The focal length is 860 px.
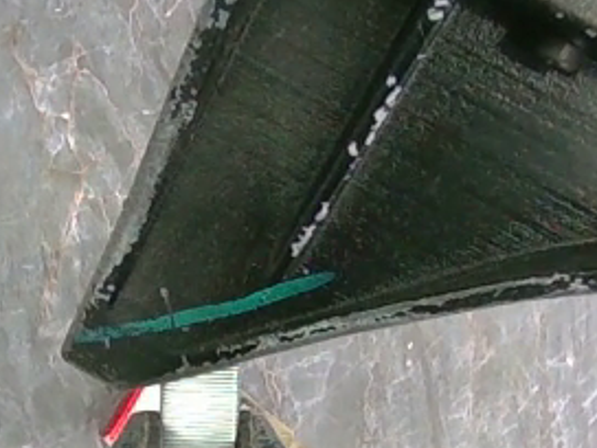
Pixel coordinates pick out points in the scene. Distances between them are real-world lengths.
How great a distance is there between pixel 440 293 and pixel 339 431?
23.8cm

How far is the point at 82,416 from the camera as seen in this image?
26.0 cm

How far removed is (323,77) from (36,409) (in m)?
0.177

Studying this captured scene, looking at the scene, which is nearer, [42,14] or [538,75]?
[538,75]

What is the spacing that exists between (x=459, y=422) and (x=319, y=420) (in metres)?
0.092

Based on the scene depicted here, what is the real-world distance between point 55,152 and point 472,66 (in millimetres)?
171

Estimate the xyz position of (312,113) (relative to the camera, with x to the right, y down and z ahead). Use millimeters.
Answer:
(2, -14, 112)

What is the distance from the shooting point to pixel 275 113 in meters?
0.113

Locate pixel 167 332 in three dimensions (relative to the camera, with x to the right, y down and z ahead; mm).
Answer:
(-19, 16, 125)

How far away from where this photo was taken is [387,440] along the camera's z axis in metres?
0.362

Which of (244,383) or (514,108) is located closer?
(514,108)

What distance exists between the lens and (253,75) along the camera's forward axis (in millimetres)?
111

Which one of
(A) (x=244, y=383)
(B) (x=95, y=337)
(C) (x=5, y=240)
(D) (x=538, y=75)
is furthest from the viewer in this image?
(A) (x=244, y=383)

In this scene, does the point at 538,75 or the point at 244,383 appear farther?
the point at 244,383

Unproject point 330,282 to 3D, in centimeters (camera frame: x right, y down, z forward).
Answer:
(0.4, 0.8, 12.0)

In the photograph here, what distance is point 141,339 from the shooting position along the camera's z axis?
0.126 m

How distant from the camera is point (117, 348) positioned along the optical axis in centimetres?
12.7

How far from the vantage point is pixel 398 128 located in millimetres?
111

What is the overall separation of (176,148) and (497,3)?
4.3 centimetres

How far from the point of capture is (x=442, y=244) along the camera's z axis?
4.58 inches

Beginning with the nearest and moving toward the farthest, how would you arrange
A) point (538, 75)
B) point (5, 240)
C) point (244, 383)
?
point (538, 75)
point (5, 240)
point (244, 383)

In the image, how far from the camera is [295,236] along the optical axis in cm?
11.8

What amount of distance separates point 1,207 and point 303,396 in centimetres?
14.2
